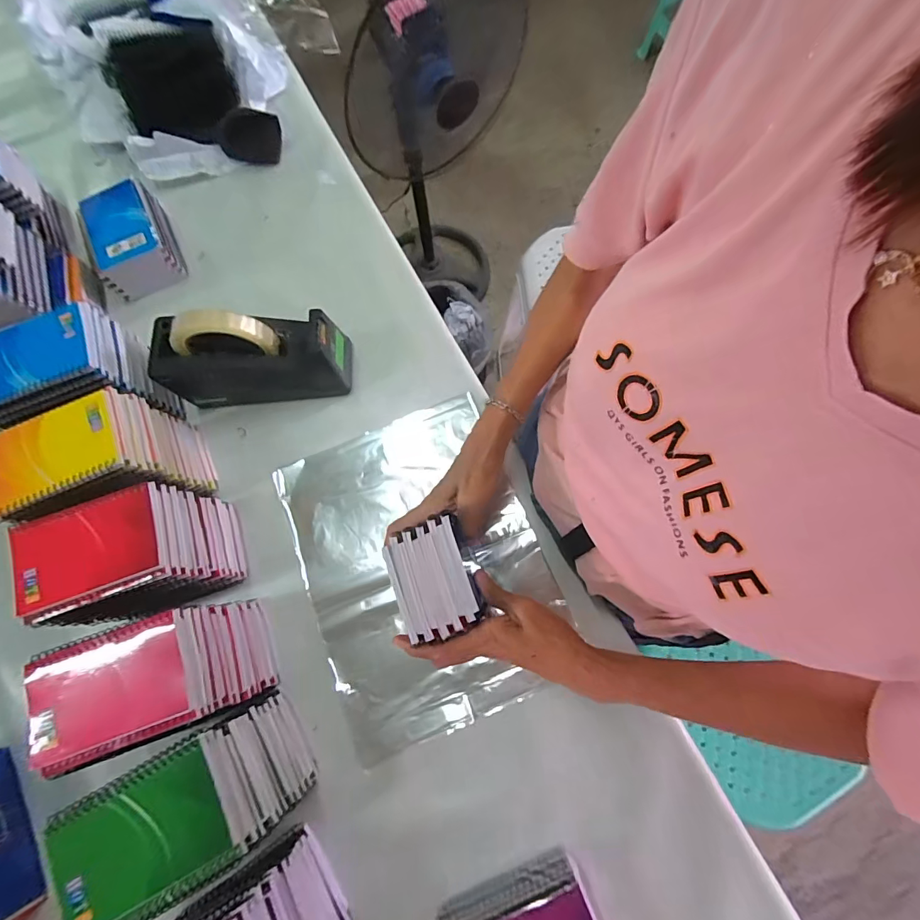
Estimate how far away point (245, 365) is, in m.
0.468
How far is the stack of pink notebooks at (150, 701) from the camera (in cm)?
41.2
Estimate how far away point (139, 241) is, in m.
0.570
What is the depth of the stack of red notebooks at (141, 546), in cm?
44.3
